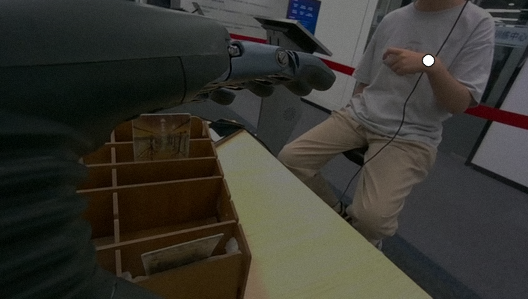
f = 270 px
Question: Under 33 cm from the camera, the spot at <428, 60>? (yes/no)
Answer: No.

